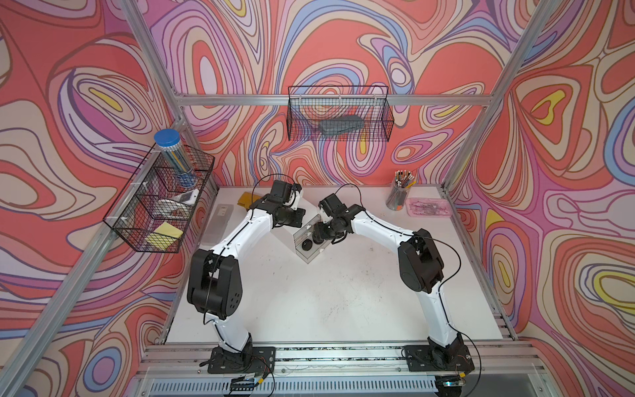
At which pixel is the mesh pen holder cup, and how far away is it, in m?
(397, 197), 1.084 m
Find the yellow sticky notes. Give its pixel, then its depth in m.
(165, 235), 0.637 m
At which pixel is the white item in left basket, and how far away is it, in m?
(190, 198), 0.742 m
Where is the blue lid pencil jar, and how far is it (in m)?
(169, 141), 0.711 m
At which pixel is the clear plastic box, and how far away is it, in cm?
(223, 212), 109.0 cm
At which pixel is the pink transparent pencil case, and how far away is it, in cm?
(416, 207), 113.3 cm
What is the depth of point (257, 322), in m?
0.844
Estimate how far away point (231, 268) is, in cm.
46.5
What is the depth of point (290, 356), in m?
0.765
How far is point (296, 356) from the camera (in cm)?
76.4
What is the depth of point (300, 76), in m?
0.874
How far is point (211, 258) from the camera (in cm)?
49.7
